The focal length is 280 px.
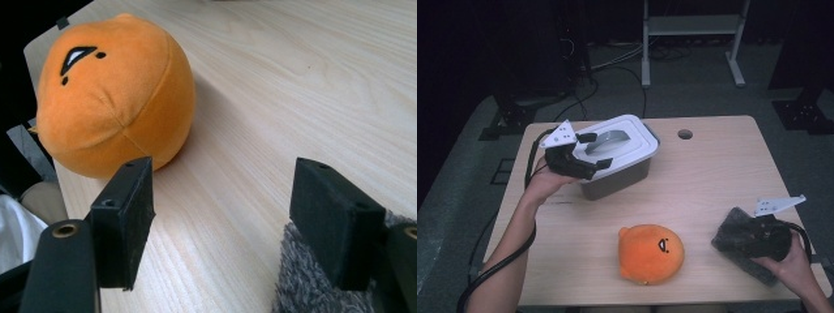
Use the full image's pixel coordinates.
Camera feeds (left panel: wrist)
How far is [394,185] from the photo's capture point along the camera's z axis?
0.17 m

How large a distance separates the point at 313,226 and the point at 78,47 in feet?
0.54

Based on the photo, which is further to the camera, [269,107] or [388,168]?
[269,107]

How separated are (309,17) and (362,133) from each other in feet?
0.50

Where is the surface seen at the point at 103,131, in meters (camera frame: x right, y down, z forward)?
(-0.061, -0.015, 0.162)

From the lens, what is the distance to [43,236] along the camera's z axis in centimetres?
6.3

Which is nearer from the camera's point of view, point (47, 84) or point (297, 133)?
point (47, 84)

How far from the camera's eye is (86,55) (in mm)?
166

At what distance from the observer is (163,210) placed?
0.684ft

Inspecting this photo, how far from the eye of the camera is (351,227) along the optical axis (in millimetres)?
71

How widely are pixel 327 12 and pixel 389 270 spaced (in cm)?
28.4

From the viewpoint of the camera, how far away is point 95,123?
16.1 centimetres

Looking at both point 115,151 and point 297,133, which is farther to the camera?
point 297,133

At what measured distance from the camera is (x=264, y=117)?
9.05 inches

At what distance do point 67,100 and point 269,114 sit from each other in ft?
0.49

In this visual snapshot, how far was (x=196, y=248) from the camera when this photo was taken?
18.5 cm

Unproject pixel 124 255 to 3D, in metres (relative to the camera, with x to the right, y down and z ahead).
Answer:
(-0.022, 0.025, 0.071)
